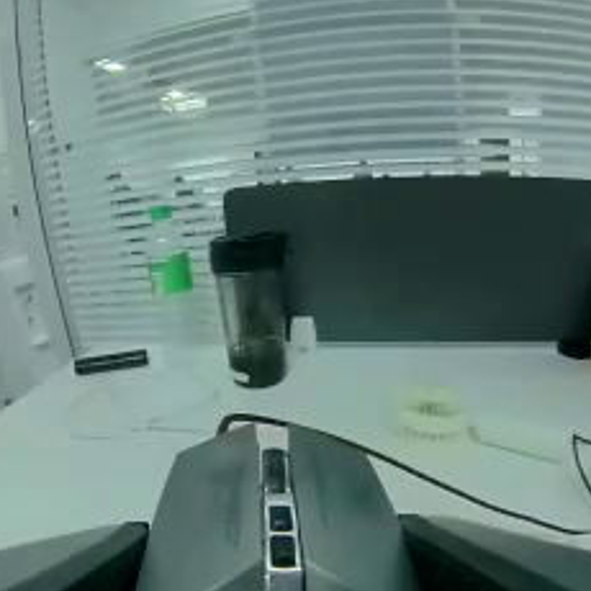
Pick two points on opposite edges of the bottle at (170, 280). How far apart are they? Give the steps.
Real size ≈ 21.1 cm
Edges: (161, 205), (179, 348)
Size in pixels = √((179 − 161)² + (348 − 205)²) = 144 px
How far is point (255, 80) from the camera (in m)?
0.533
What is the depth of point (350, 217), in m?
0.508
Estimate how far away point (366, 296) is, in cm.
54.7
